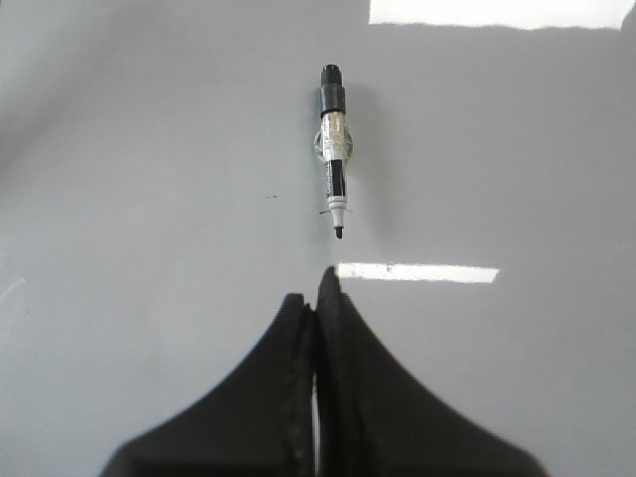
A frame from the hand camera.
the depth at the point at (372, 266) in centimetres? Round it. Leave out the unit.

37

Would you say the point at (335, 120) lies more than 30 cm from where the camera is?

Yes

In this picture, how far from the camera is the point at (497, 401) in centimetres? Round it. Leave out the unit.

35

does the camera sit more than 20 cm from the point at (608, 289)

Yes

Compute the depth of the point at (137, 396) in camera coordinates. Measure in centimetres. Round it. Leave out the unit.

35

